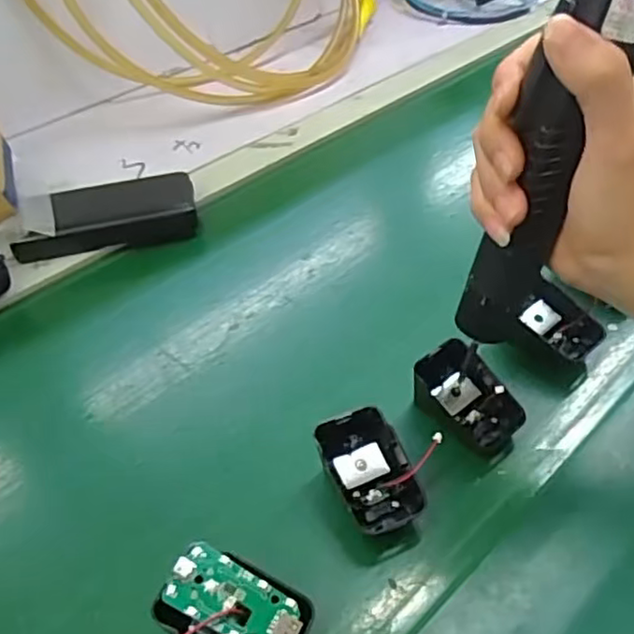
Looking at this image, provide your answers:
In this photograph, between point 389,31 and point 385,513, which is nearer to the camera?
point 385,513

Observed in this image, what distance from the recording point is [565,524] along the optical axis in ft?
1.160

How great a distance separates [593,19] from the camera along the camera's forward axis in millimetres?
266

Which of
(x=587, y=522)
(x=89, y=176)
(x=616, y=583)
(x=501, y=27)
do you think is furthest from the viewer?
(x=501, y=27)

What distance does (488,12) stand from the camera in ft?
3.134

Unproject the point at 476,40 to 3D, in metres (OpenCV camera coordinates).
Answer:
(0.214, -0.368, 0.886)

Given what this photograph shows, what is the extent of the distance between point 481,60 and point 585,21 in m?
0.610

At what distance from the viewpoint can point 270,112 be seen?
75.0cm

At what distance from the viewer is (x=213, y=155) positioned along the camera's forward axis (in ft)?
2.288

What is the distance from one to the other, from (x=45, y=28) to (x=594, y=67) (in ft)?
2.126

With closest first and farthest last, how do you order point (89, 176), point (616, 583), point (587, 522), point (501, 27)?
point (616, 583), point (587, 522), point (89, 176), point (501, 27)

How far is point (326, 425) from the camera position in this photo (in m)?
0.362

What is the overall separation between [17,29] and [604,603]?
29.51 inches

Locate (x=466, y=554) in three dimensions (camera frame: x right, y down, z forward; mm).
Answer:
(81, 129, 341)

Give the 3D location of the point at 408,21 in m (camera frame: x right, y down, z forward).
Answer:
(0.135, -0.434, 0.979)

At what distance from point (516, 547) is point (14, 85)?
706 millimetres

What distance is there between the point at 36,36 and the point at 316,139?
0.320m

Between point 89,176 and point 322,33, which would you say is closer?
point 89,176

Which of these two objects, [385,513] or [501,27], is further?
[501,27]

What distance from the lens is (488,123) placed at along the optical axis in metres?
0.307

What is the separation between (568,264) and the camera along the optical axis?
33.2 cm

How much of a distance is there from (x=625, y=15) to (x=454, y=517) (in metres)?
0.255

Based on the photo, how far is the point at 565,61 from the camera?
0.855 feet
